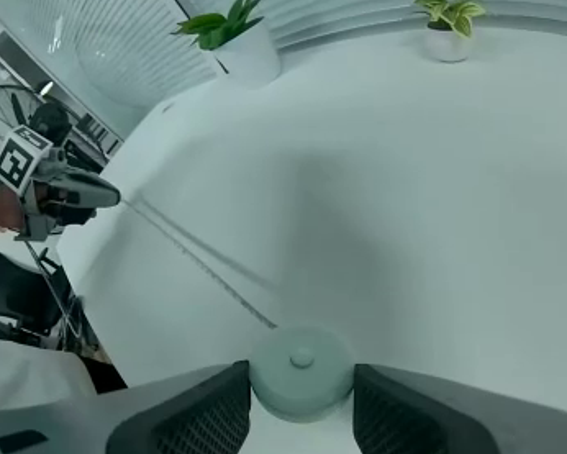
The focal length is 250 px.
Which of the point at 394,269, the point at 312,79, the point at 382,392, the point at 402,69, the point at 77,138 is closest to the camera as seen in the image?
the point at 382,392

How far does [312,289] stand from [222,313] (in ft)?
0.285

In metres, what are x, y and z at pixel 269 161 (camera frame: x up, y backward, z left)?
(0.078, -0.291, 0.017)

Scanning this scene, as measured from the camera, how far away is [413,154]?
0.195 meters

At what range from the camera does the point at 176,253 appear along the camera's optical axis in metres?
0.289

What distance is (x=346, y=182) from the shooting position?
0.714 feet

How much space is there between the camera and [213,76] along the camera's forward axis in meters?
0.626

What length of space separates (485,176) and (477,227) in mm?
46

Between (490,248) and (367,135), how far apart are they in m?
0.158

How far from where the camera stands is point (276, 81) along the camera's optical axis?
41.6cm

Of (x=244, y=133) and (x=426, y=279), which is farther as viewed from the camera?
(x=244, y=133)

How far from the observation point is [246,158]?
12.58 inches

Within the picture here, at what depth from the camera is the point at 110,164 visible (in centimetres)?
71.9

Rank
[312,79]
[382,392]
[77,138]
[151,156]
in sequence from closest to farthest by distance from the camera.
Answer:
[382,392] < [312,79] < [151,156] < [77,138]

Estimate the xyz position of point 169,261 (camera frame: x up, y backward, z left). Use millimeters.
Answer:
(-41, -288, 140)

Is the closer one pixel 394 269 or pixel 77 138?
pixel 394 269

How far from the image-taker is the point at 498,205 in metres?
0.138

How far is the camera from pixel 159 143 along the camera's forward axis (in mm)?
545

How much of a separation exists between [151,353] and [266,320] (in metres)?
0.145

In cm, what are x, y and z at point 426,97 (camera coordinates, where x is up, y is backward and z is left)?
(13.7, -22.1, -14.7)

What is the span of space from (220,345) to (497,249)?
21.8 cm

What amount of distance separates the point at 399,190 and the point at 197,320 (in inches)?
8.37

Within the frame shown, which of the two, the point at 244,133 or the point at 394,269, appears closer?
the point at 394,269
